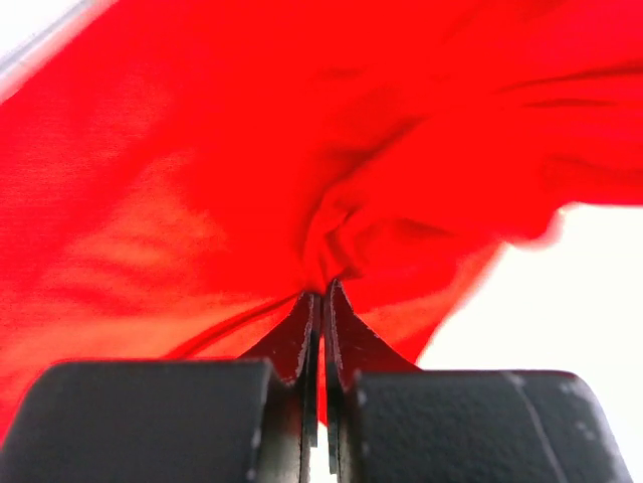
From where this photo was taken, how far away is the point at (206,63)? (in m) I'd estimate 0.146 m.
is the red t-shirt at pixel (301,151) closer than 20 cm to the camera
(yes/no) yes
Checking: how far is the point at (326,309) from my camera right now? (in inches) I'd estimate 4.5 in.
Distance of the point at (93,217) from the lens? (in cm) Close to 16.0 cm.
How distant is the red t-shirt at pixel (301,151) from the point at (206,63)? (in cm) Straight line: 4.8 cm.
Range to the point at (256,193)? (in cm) Depth: 16.3 cm.
